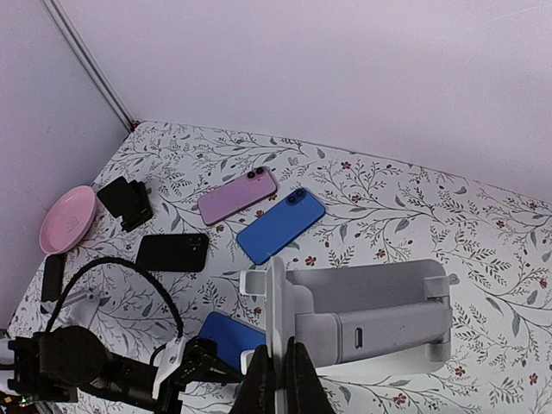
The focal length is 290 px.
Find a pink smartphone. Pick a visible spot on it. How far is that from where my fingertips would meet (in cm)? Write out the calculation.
Where the fingertips would meet: pixel (281, 355), depth ≈ 9.3 cm
Pink smartphone: pixel (237, 195), depth ≈ 53.3 cm
Forward = object depth - fingertip depth = 53.3 - 9.3 = 44.0 cm
Right of the fingertips ≈ -7.4 cm
Down from the fingertips ≈ -7.0 cm
Distance = √(forward² + right² + down²) = √(44.0² + (-7.4)² + (-7.0)²) = 45.2 cm
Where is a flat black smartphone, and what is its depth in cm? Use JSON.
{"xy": [172, 251], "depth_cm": 49.7}
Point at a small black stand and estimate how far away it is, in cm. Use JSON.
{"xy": [126, 201], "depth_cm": 52.2}
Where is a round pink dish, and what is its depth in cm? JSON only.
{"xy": [67, 219], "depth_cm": 61.1}
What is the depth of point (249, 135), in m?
0.628
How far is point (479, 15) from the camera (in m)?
0.241
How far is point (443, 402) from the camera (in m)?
0.282
